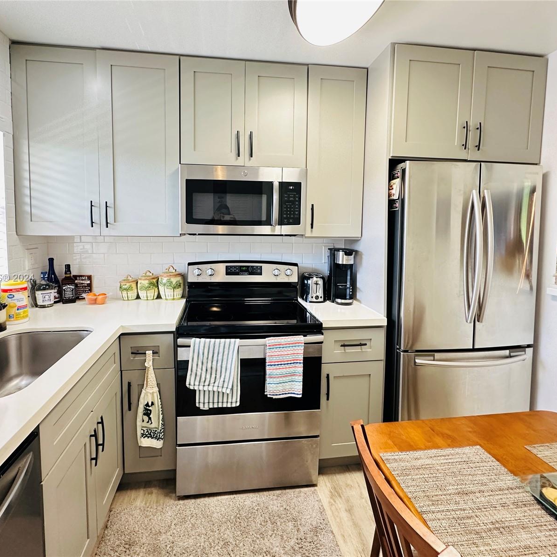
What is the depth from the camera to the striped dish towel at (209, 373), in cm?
190.8
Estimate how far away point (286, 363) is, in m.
1.955
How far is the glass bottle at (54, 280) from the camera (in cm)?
242.6
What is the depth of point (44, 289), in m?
2.258
